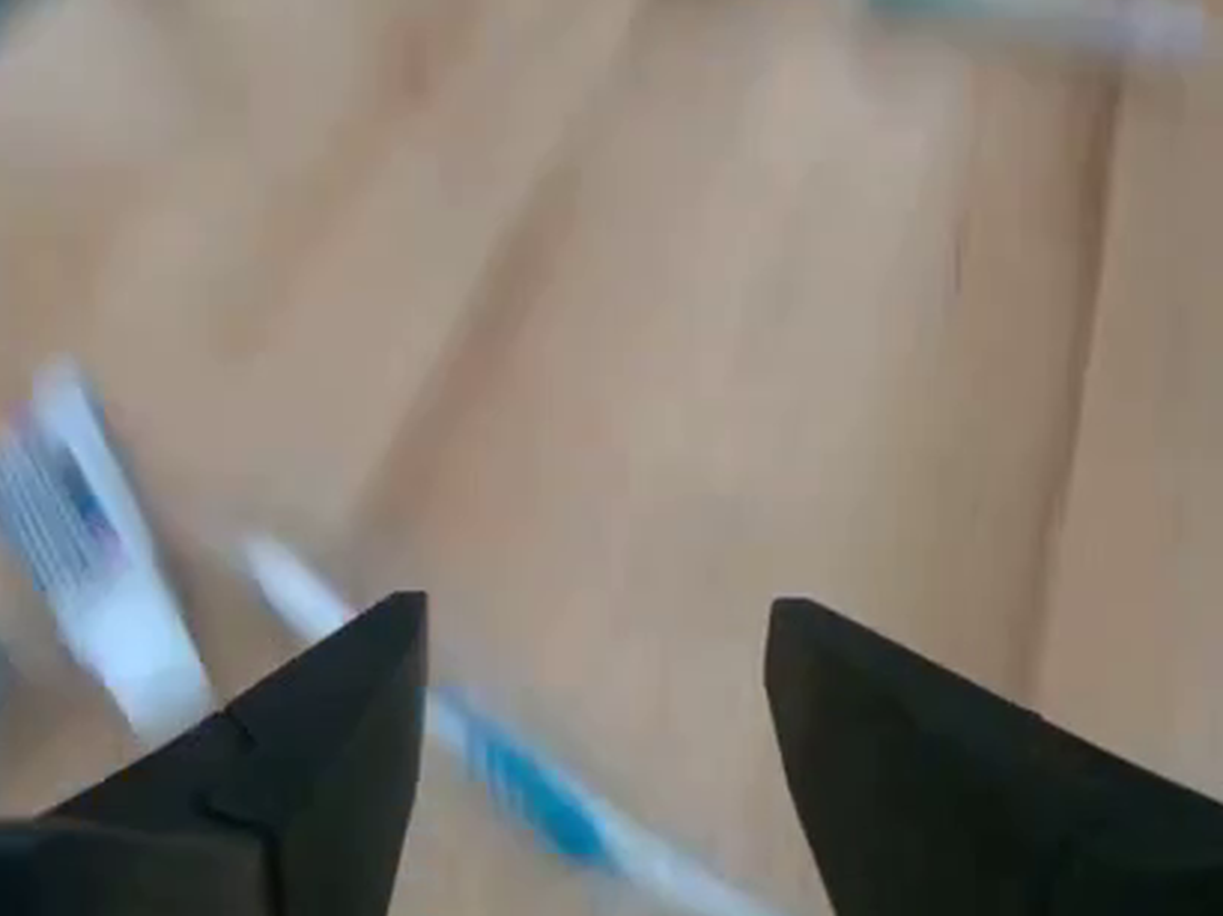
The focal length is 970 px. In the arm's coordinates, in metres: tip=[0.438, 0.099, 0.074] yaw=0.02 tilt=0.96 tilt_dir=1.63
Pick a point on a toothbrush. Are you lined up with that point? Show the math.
Toothbrush: pixel (589, 833)
Where the gripper would land if it went straight down: (611, 815)
Offset right in the picture ~ -0.004 m
Offset up in the picture ~ -0.003 m
Picture right, in the arm's axes = (cos(yaw), sin(yaw)) = (cos(0.02), sin(0.02)) = (1.000, 0.020)
Picture up, in the arm's axes = (-sin(yaw), cos(yaw)) = (-0.020, 1.000)
Move = offset right * picture right + offset up * picture up = -0.004 * (1.000, 0.020) + (-0.003) * (-0.020, 1.000) = (-0.004, -0.003) m
Target = tip + move = (0.438, 0.099) + (-0.004, -0.003) = (0.434, 0.096) m
Distance to move = sqrt((-0.004)**2 + (-0.003)**2) = 0.005 m
Lined up (within 0.02 m)? 0.005 < 0.02, so yes
